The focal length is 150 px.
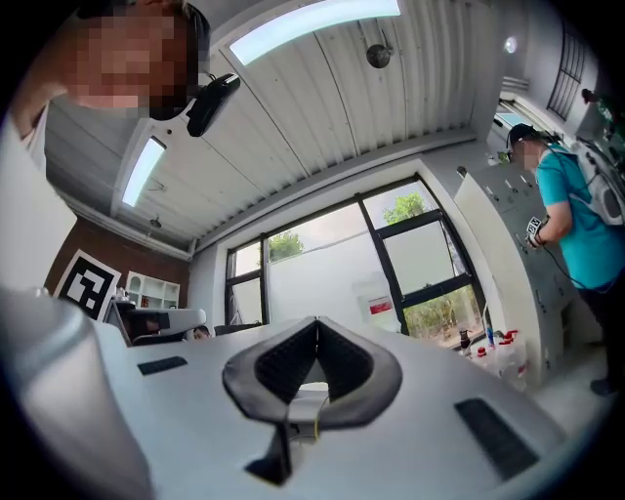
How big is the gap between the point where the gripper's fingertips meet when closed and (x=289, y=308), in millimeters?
1860

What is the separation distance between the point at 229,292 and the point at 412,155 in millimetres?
3324

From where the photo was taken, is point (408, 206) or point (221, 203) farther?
point (221, 203)

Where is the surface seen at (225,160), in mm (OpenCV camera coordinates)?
(-1007, -937, 1342)

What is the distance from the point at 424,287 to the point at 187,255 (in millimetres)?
3742

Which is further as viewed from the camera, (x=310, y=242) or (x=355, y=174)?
(x=310, y=242)

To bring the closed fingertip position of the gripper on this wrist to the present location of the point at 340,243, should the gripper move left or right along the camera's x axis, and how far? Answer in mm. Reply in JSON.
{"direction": "right", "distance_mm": 307}

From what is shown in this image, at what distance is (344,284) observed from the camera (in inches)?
63.73

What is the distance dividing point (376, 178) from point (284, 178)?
1.151 m

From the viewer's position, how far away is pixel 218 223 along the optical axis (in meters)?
2.224

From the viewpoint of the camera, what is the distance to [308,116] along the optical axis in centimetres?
114.1

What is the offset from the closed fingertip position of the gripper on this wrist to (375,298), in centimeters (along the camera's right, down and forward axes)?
(38.5, 28.6, 76.0)

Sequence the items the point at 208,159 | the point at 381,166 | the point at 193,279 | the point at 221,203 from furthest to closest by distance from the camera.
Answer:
1. the point at 193,279
2. the point at 221,203
3. the point at 381,166
4. the point at 208,159

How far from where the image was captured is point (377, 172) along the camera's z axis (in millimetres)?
1559

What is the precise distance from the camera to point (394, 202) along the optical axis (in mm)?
1692

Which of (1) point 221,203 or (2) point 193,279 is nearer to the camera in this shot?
(1) point 221,203

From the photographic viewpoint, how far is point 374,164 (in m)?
1.561

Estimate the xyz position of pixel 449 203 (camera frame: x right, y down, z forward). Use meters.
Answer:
(1.393, -0.434, 1.186)

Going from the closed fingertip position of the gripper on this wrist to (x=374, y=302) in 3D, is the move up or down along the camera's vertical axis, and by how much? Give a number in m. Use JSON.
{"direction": "down", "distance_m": 0.309}

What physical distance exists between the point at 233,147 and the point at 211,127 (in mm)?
312

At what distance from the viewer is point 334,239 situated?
1845 mm

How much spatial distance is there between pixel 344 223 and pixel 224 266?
214.0 centimetres

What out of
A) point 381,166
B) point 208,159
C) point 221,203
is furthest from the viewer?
point 221,203

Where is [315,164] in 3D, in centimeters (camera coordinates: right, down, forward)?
(-0.2, -98.7, 166.3)

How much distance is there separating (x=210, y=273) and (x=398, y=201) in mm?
3056

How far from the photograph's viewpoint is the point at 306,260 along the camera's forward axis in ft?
6.253

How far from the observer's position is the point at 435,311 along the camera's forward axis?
45.10 inches
